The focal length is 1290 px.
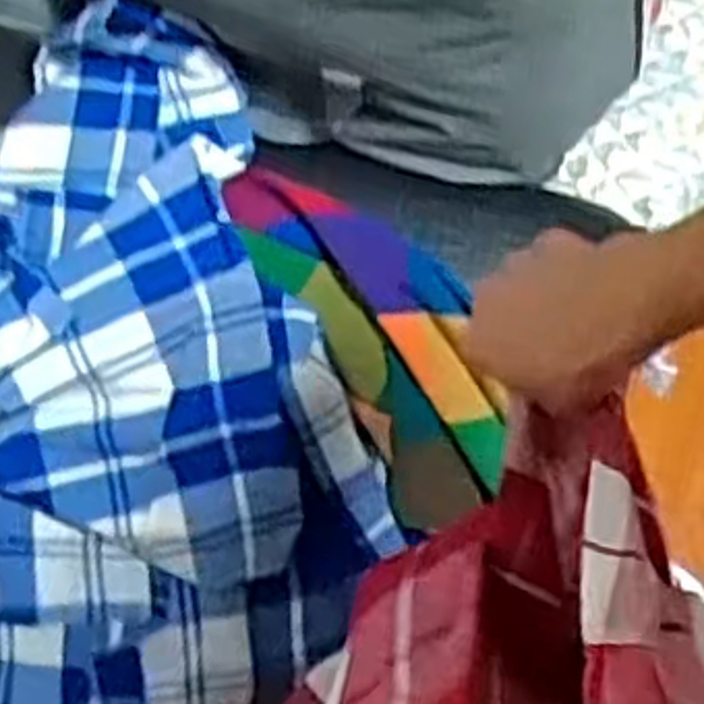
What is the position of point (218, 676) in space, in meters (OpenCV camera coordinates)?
(-0.090, 0.220, 0.898)

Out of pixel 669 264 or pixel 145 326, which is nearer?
pixel 669 264

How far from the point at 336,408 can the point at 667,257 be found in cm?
41.8

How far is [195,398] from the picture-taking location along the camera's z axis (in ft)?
2.816

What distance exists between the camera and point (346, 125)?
0.931 meters

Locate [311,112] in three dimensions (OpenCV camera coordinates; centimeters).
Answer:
(-3.0, -17.8, 96.1)

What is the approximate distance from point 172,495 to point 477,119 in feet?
1.088

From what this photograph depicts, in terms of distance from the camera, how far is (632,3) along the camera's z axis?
0.920 meters

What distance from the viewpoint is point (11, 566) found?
2.872 ft

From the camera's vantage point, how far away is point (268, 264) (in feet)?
2.936

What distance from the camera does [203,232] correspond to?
875 millimetres

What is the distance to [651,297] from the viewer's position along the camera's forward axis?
1.619 feet

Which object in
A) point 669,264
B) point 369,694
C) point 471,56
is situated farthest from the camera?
point 471,56

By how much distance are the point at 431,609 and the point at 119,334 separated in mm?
334

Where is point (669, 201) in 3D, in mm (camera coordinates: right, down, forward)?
(269, -127, 1076)

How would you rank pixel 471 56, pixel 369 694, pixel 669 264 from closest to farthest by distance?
pixel 669 264 < pixel 369 694 < pixel 471 56

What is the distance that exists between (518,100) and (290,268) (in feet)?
0.650

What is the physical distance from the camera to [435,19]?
817mm

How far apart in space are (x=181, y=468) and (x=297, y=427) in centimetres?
8.0

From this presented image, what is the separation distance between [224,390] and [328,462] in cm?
8.7

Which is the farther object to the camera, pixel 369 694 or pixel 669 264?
pixel 369 694

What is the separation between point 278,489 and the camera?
87.1 centimetres
